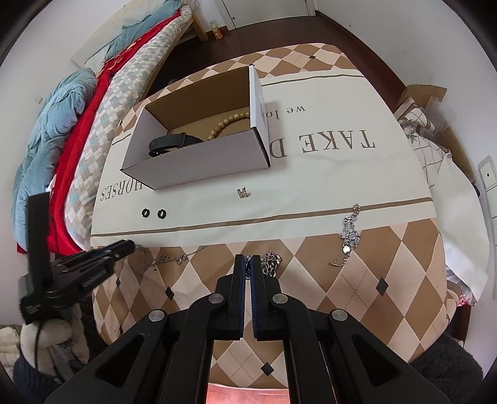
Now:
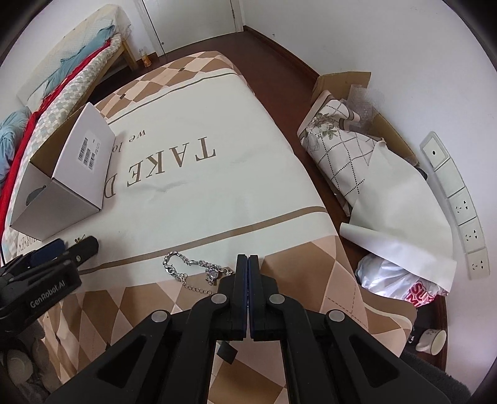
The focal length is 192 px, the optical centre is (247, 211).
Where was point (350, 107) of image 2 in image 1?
[427, 117]
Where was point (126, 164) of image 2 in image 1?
[292, 132]
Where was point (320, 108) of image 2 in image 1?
[405, 113]
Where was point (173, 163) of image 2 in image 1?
[344, 144]
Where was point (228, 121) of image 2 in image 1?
[377, 122]
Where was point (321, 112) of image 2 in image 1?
[407, 117]
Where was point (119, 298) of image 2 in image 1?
[296, 247]
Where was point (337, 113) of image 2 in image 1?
[418, 121]
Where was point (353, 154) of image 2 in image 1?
[428, 160]
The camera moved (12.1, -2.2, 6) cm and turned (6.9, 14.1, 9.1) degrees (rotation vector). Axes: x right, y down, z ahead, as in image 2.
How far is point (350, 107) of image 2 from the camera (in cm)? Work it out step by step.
Match in image 1: (427, 117)
Lens distortion: too large to triangulate
Depth ≈ 47.7 cm
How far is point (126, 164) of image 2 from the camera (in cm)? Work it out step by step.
Match in image 1: (292, 132)
Lens distortion: too large to triangulate
Depth ≈ 17.9 cm
